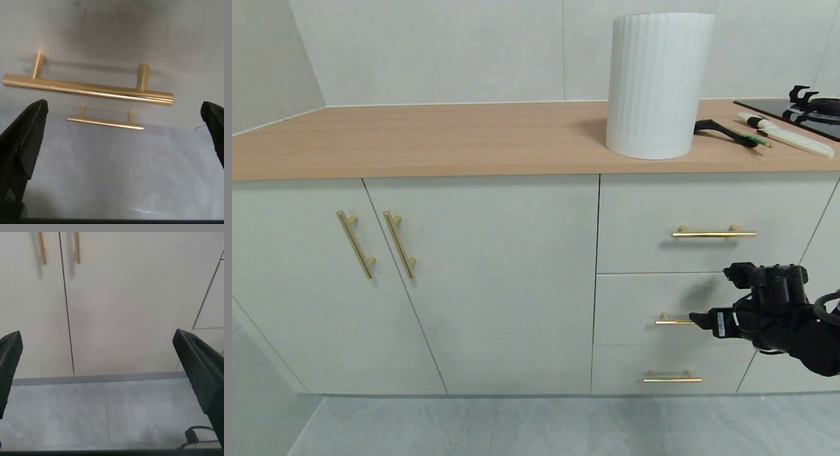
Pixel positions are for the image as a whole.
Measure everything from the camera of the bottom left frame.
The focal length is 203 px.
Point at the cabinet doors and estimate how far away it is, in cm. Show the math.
Location: (135, 300)
Edges: (68, 303), (200, 303)
Size in pixels = 200 − 68 = 132 px
Real size ≈ 40.1 cm
Depth = focal length × real size / size in pixels = 203 × 40.1 / 132 = 61.7 cm
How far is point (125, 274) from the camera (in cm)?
53.8
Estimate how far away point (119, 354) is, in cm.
74.3
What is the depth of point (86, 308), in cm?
60.4
